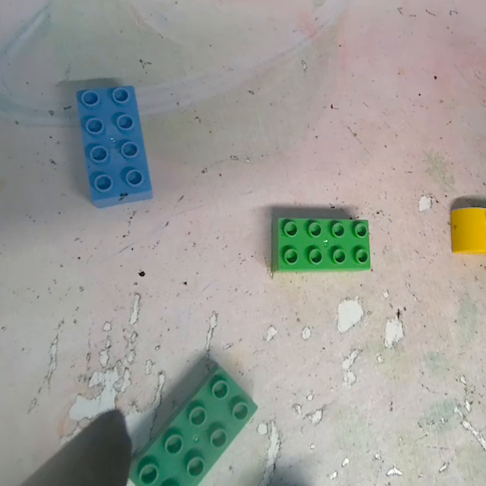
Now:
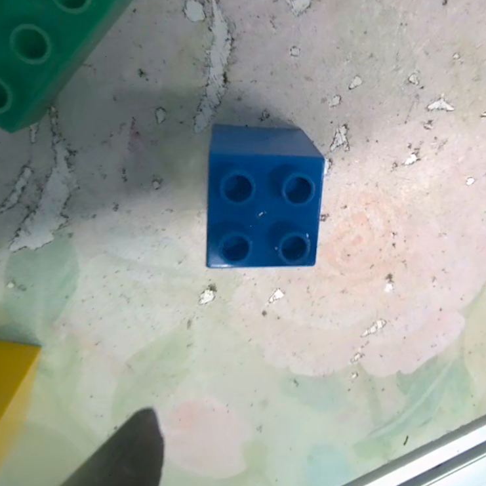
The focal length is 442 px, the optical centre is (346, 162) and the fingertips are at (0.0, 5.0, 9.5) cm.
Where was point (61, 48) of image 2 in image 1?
[207, 466]
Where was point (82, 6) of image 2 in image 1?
[222, 444]
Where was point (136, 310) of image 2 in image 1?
out of view
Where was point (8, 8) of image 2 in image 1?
[188, 448]
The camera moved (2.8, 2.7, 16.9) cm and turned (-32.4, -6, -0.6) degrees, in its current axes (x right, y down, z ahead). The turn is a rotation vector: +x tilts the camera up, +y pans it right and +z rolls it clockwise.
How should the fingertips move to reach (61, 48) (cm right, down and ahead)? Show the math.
Same point in image 1: (207, 466)
Lens distortion: small
With the camera's turn undone = (207, 466) rotated by (32.4, 6, 0.6) degrees = (275, 174)
Shift in x = 275 - 61 = 214 px
Pixels from centre = 275 - 346 = -71 px
Depth = (focal length × move right - pixels from centre × move ahead) / shift = (442 × 2.8 - (-71) × 16.9) / 214 = (1237.6 - (-1199.9)) / 214 = 2437.5 / 214 = 11.4 cm
Right of the camera = (x - centre x) × depth / focal length = (61 - 346) × 11.4 / 442 = -7.4 cm
Down from the camera = (y - centre y) × depth / focal length = (48 - 162) × 11.4 / 442 = -2.9 cm
Offset = (right, down, depth) - fingertips = (-7.4, -2.9, 11.4) - (0.0, 5.0, 9.5) = (-7.4, -7.9, 1.9) cm
Would closing now pinch that exact spot? no
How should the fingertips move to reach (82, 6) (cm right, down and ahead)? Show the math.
Same point in image 1: (222, 444)
Lens distortion: small
With the camera's turn undone = (222, 444) rotated by (32.4, 6, 0.6) degrees = (286, 160)
Shift in x = 286 - 82 = 204 px
Pixels from centre = 286 - 346 = -60 px
Depth = (focal length × move right - pixels from centre × move ahead) / shift = (442 × 2.8 - (-60) × 16.9) / 204 = (1237.6 - (-1014)) / 204 = 2251.6 / 204 = 11.0 cm
Right of the camera ≈ -6.5 cm
Down from the camera ≈ -3.7 cm
Offset = (right, down, depth) - fingertips = (-6.5, -3.7, 11.0) - (0.0, 5.0, 9.5) = (-6.5, -8.7, 1.5) cm
Would closing now pinch that exact spot? no
